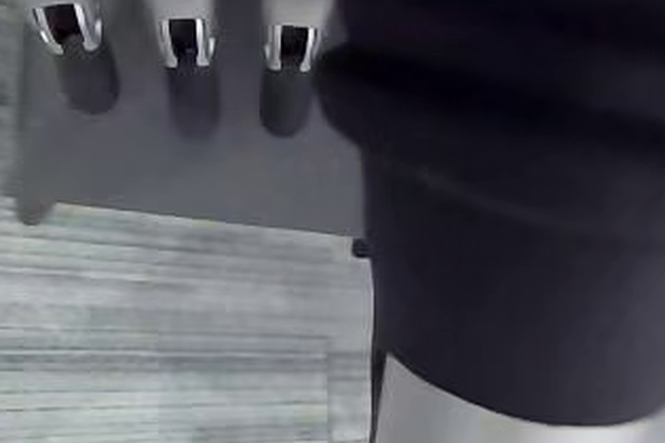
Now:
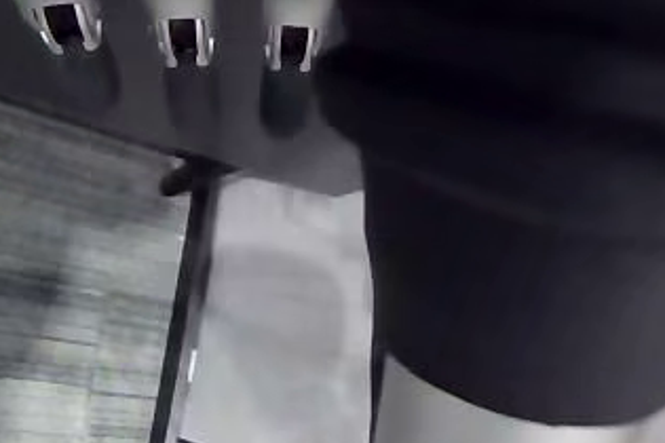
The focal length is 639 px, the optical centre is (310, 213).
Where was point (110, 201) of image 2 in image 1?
[322, 277]
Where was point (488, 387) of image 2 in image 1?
on the gripper
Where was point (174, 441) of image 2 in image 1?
out of view
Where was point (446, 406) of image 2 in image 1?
on the gripper
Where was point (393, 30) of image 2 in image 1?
on the gripper
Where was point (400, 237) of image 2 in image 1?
on the gripper
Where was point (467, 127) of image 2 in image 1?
on the gripper
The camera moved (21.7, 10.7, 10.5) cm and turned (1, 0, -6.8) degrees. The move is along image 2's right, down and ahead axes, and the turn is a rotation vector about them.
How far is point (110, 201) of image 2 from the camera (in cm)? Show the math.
Same point in image 1: (322, 277)
Lens distortion: small
Corrected for the turn = (322, 277) rotated by (-1, 0, 6.8) degrees = (314, 289)
Shift in x = 314 - 110 = 204 px
Pixels from centre = 314 - 310 = 4 px
Depth = (focal length * move right - pixels from centre * move ahead) / shift = (639 * 21.7 - 4 * 10.5) / 204 = (13866.3 - 42) / 204 = 13824.3 / 204 = 67.8 cm
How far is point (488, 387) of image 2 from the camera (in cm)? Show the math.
Same point in image 1: it moves with the camera, so can't triangulate
Depth ≈ 6.6 cm
